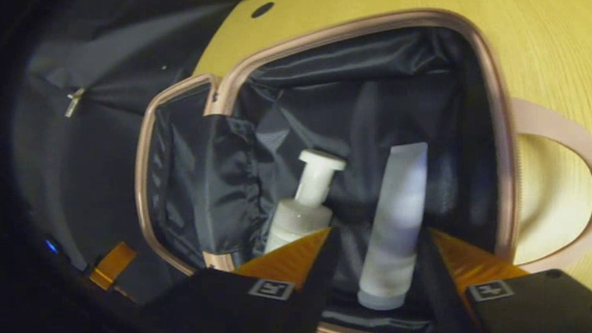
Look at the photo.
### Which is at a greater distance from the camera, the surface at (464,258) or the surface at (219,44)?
the surface at (219,44)

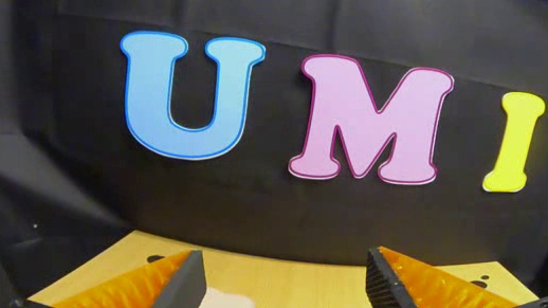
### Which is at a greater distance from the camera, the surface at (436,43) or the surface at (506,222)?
the surface at (506,222)

